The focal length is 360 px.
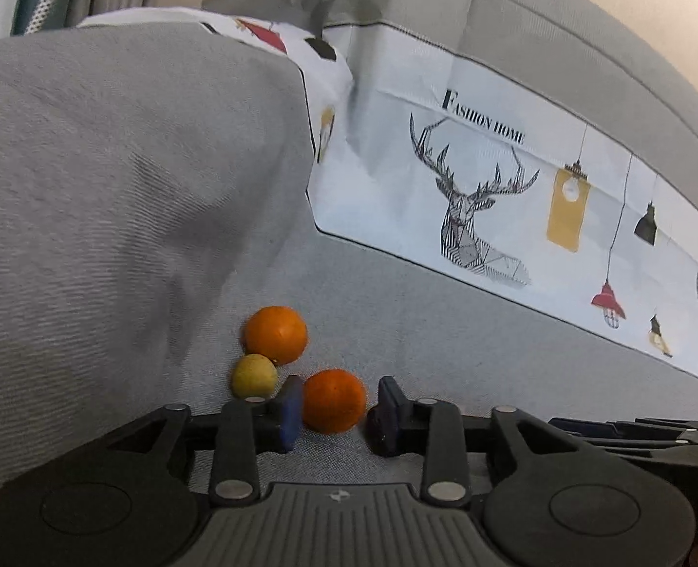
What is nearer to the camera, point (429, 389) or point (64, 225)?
point (64, 225)

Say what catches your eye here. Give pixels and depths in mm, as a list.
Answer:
- yellow-green fruit (254, 375): 192 mm
- grey sofa seat (450, 341): 292 mm
- grey cushion (109, 190): 81 mm
- orange (335, 399): 156 mm

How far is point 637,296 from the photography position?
0.441 meters

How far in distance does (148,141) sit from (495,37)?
0.481 metres

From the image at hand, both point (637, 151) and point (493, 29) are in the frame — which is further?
point (637, 151)

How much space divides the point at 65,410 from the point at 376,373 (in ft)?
0.666

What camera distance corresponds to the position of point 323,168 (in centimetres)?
37.0

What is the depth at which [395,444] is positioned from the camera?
101mm

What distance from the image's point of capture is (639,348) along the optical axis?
0.391 m

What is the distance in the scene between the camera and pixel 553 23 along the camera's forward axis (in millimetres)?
361

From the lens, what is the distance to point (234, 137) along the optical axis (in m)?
0.161

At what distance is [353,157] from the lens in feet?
1.426

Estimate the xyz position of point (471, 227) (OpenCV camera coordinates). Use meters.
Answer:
(0.151, -0.070, 0.425)

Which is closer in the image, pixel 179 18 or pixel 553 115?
pixel 179 18

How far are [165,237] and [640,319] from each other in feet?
2.011

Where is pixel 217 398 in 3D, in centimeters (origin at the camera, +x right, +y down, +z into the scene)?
(-7.4, 6.5, 18.8)

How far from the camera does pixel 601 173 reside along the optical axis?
424 millimetres

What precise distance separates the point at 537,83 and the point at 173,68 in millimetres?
472
